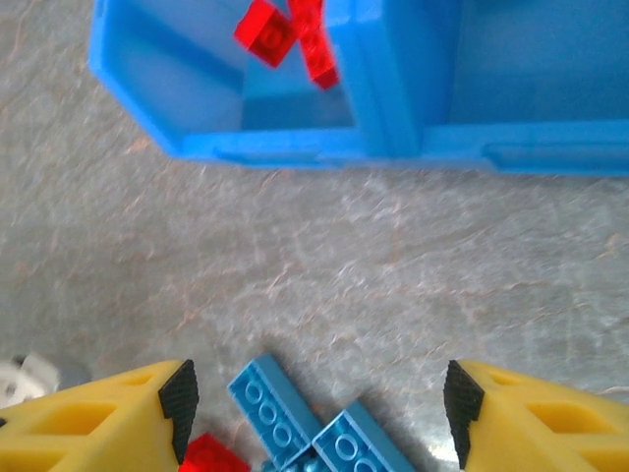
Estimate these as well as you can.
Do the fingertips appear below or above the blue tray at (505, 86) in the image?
The fingertips appear below the blue tray at (505, 86) in the image.
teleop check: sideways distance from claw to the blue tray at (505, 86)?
3.9 inches right, more or less.
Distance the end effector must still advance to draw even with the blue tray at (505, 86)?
5.9 inches along the approach axis.
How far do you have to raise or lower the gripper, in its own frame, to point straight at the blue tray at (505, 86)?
The blue tray at (505, 86) is 2.1 inches up.
